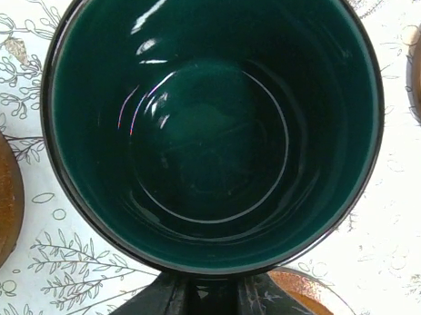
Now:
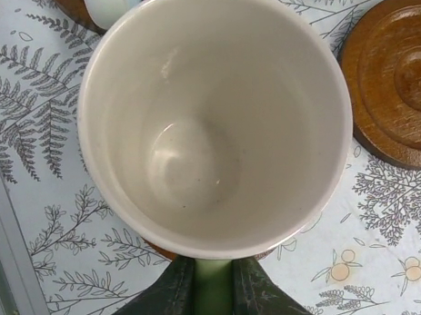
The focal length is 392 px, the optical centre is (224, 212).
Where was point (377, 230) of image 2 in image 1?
out of view
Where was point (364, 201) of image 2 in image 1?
out of view
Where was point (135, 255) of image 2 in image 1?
out of view
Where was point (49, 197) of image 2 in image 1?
out of view
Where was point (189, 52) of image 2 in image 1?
out of view
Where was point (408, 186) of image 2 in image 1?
out of view
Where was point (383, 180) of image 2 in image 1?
out of view
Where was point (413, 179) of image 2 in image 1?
out of view
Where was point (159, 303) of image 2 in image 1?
on the gripper
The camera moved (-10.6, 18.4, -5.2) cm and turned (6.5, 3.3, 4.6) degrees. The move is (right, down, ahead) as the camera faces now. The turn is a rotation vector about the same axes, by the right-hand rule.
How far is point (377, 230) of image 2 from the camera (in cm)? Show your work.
Same point in image 1: out of view, so can't triangulate
Estimated depth ≈ 24.1 cm
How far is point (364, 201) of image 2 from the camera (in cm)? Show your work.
Same point in image 1: out of view, so can't triangulate
Estimated depth ≈ 24.1 cm
